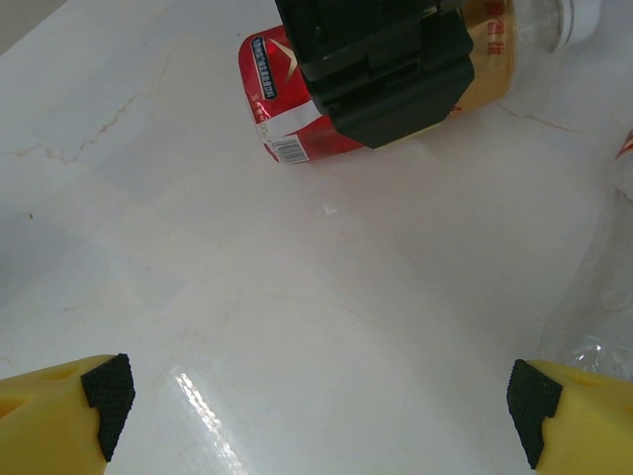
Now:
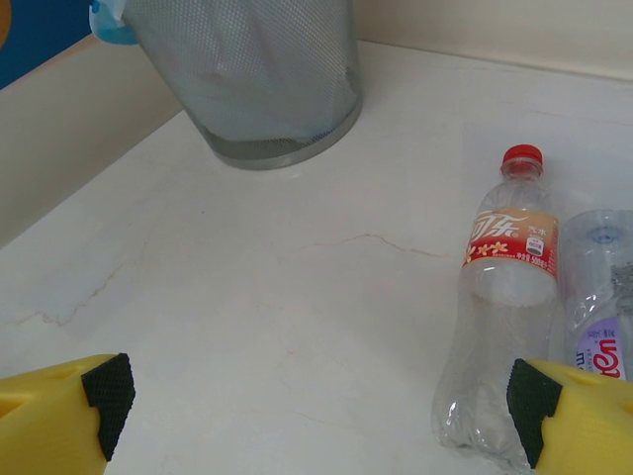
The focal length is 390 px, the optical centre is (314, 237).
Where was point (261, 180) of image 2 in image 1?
out of view
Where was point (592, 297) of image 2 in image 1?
out of view
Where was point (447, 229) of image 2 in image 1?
[588, 90]
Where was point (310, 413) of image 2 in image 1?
[360, 310]
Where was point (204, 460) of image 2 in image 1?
[228, 343]
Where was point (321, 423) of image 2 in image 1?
[374, 324]
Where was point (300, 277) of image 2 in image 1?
hidden
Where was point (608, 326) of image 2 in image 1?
out of view
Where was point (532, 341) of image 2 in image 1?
out of view
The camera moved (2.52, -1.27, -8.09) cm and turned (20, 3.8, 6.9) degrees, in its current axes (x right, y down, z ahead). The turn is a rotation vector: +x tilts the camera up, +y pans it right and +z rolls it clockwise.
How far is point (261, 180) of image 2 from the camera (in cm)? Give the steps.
Same point in image 1: out of view, so can't triangulate
Depth ~ 45.4 cm
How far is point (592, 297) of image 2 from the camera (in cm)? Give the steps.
Same point in image 1: out of view, so can't triangulate
Depth ~ 24.4 cm
